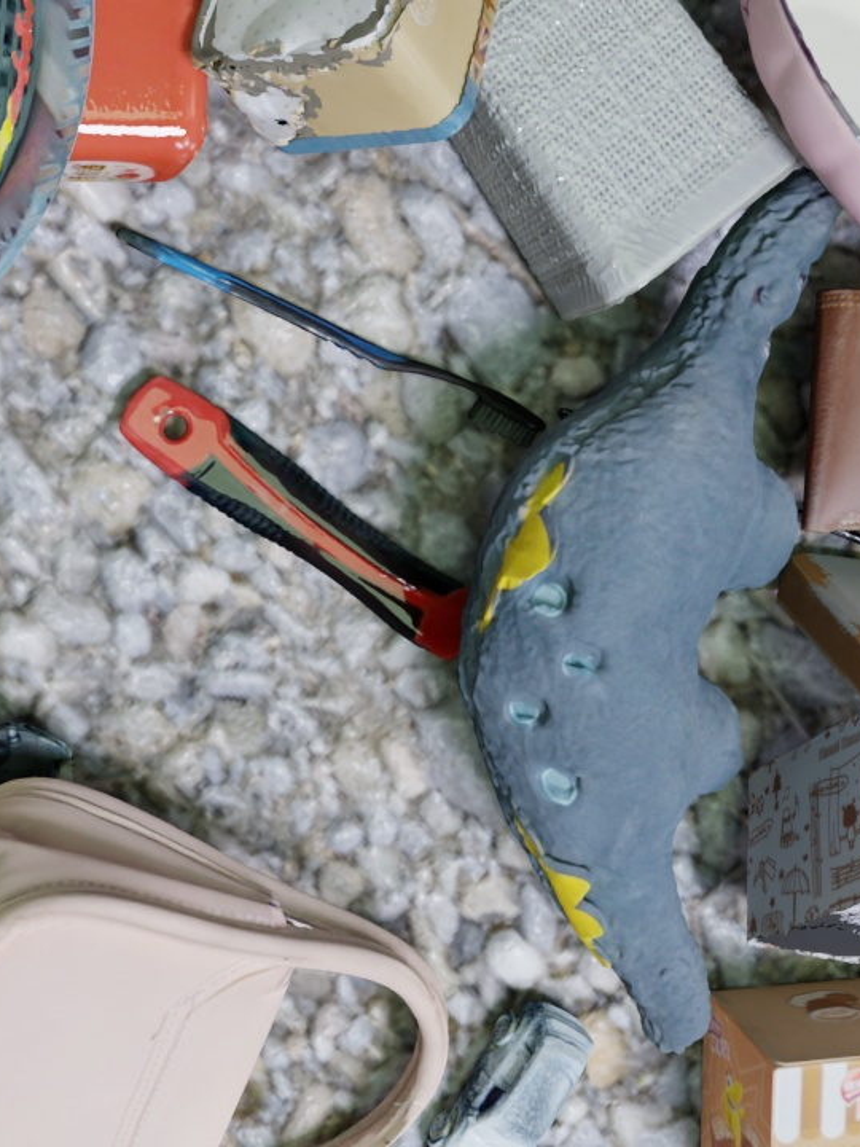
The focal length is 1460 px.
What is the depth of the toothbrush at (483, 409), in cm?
58.9
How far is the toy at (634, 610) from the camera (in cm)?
57.0
